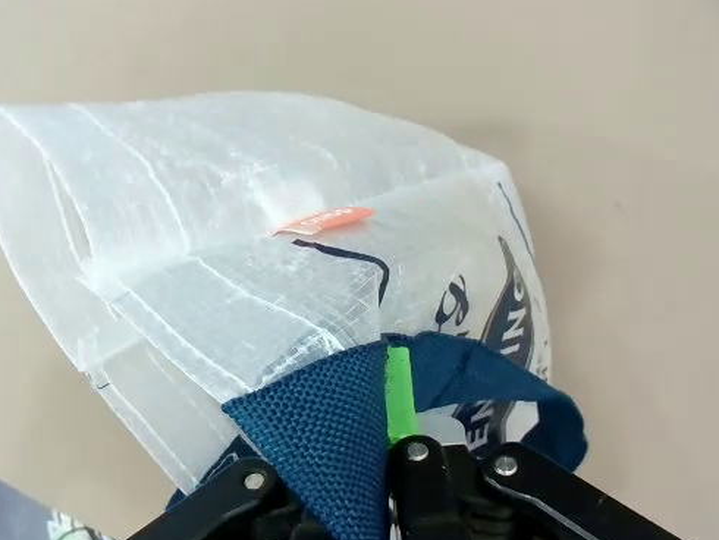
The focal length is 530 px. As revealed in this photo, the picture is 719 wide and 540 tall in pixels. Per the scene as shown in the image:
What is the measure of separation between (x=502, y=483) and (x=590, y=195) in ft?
0.905

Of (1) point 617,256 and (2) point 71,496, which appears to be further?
(2) point 71,496

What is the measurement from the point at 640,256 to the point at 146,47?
16.39 inches

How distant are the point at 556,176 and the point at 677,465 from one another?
0.234 metres

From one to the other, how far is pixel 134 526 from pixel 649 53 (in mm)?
582

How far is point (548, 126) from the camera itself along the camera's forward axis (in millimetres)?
328

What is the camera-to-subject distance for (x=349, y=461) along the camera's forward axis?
0.319 feet

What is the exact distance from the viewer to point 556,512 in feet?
0.284

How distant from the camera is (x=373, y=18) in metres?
0.348

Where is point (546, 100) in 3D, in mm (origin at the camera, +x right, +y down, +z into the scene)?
(125, -112, 326)

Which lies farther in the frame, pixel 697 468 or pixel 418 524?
pixel 697 468

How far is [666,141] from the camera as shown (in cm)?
30.8

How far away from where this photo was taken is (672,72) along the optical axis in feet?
0.984

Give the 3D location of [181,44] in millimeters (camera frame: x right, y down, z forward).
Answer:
(-145, -186, 393)

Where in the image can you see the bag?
(222, 226)

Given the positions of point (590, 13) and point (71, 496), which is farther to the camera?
point (71, 496)

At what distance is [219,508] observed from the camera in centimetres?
9.1

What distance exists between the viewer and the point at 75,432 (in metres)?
0.438
